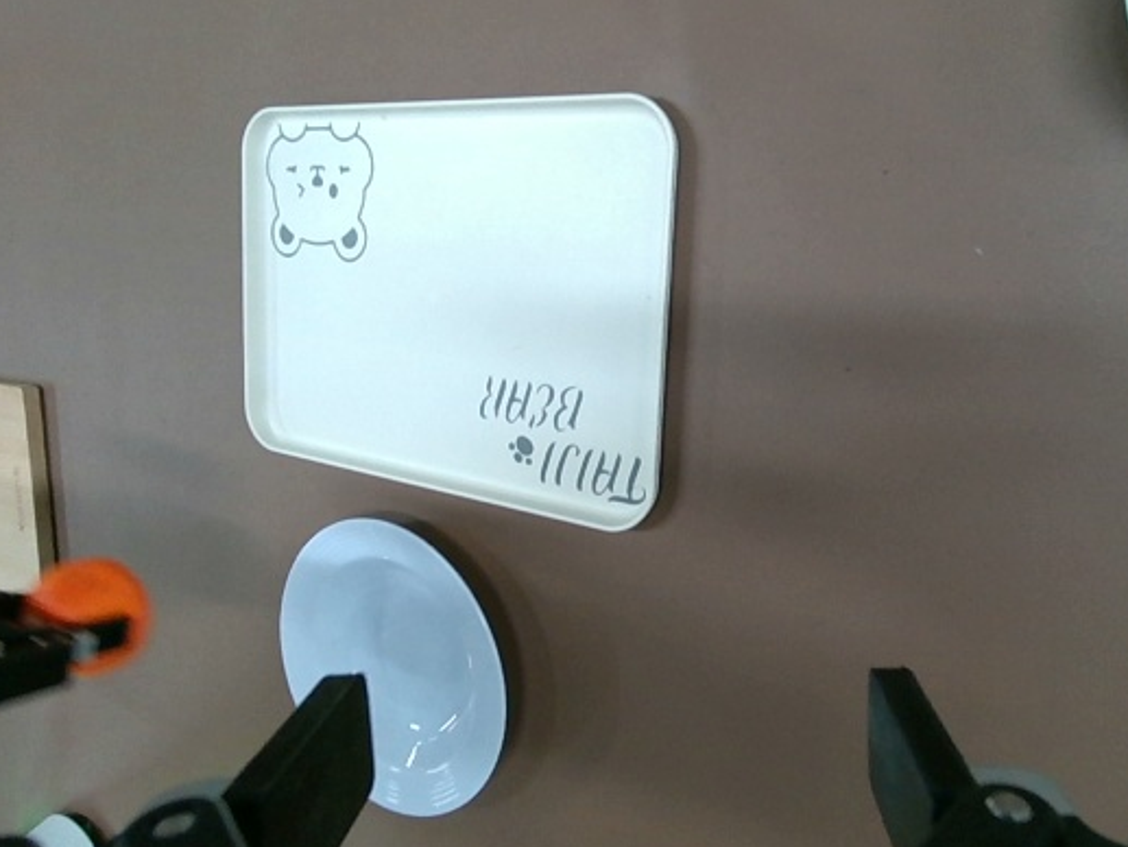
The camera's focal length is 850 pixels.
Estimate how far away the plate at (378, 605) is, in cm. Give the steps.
Real span ≈ 21.6 cm
Edge pixels: (305, 546), (487, 780)
Span in the image = √((487 − 305)² + (780 − 546)²) = 296 px
Distance from the camera = focal length × real span ÷ span in the image = 850 × 21.6 ÷ 296 = 62.0 cm
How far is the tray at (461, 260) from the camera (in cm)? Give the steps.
Real span ≈ 26.8 cm
Edge pixels: (459, 101), (459, 494)
Span in the image = 494 − 101 = 393 px
Distance from the camera = focal length × real span ÷ span in the image = 850 × 26.8 ÷ 393 = 58.0 cm
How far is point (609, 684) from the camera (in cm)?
55.4
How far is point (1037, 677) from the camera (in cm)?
43.0
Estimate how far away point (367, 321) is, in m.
0.617
